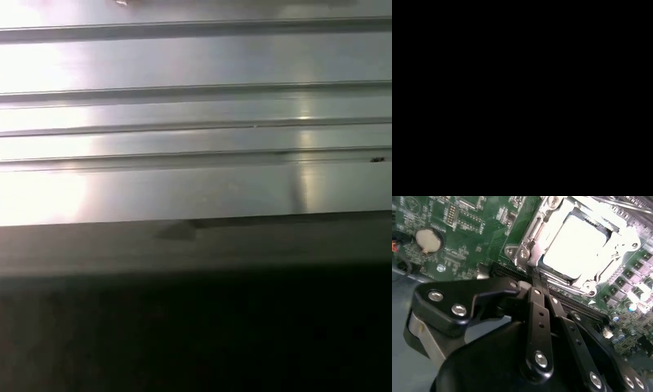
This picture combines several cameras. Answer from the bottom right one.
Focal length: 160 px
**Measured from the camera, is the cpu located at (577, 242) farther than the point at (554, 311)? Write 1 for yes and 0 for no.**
1

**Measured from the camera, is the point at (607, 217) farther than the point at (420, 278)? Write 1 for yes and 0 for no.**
0

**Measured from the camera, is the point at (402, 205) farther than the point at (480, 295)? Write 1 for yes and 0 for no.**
1

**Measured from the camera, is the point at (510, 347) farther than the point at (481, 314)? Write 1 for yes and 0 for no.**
0

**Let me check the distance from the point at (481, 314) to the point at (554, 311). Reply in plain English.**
As the crow flies, the point at (481, 314) to the point at (554, 311) is 47 millimetres.

